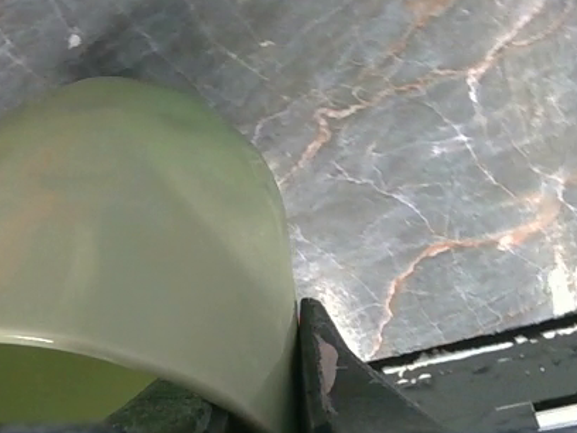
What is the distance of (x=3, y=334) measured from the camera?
0.07m

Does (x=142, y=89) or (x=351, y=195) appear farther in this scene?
(x=351, y=195)

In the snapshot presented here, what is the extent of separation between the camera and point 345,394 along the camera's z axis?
3.48 inches

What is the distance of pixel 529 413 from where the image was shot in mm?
270

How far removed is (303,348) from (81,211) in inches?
1.80

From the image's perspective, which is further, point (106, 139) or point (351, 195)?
point (351, 195)

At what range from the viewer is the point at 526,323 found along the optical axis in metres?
0.24

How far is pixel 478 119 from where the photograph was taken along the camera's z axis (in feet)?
0.65

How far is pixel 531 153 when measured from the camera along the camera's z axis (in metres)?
0.20

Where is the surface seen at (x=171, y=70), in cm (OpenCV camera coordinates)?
(-3.6, -4.5, 19.1)

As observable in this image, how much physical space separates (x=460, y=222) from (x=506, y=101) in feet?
0.15

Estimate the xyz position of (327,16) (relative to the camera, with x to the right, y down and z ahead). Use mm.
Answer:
(11, -59, 182)

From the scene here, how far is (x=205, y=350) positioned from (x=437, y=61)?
133 millimetres

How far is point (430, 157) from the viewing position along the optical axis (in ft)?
0.68

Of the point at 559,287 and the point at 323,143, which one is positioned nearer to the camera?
the point at 323,143

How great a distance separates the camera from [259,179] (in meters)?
0.14

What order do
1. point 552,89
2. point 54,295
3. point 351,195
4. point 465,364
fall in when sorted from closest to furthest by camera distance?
point 54,295
point 552,89
point 351,195
point 465,364

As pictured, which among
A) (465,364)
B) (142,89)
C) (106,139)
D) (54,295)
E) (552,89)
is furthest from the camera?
(465,364)

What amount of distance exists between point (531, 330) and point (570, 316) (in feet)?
0.05

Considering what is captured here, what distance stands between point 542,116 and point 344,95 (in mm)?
64

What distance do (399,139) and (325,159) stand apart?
25 millimetres

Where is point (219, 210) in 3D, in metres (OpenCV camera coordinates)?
(-0.013, -0.001, 0.113)

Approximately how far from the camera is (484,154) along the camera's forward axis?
0.20 m
